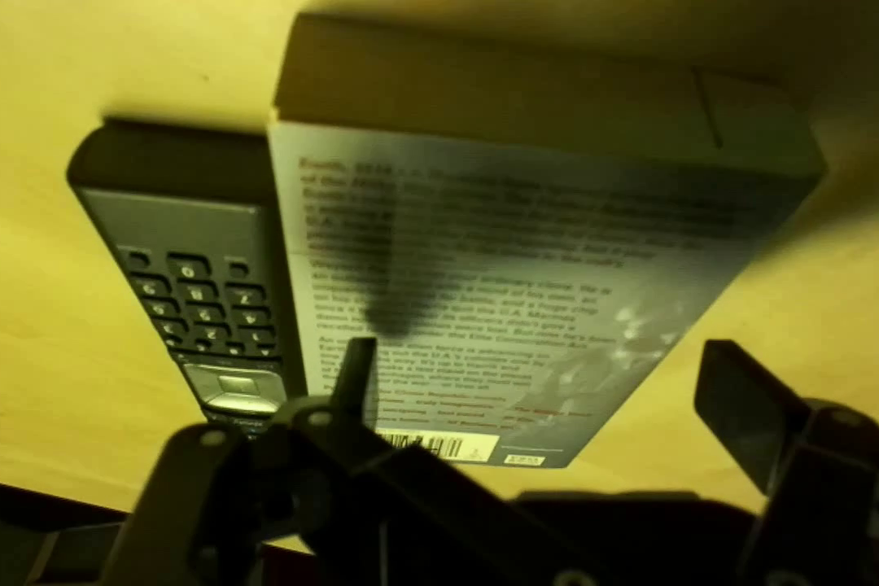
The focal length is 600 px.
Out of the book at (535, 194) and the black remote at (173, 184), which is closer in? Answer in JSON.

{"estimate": "book"}

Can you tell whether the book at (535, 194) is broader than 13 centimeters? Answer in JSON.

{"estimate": false}

